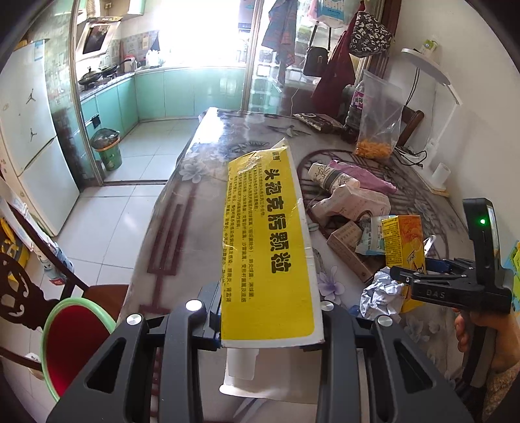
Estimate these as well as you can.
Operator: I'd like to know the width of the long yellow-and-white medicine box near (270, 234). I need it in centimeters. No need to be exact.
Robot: 4 cm
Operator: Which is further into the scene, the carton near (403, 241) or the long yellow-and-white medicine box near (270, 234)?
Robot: The carton
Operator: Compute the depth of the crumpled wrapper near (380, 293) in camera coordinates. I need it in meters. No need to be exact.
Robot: 0.19 m
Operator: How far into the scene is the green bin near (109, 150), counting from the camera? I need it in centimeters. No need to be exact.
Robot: 131 cm
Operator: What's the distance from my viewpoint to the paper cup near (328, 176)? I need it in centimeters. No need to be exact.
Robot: 34 cm
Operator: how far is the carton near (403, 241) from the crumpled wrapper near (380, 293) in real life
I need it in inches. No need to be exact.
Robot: 3 in
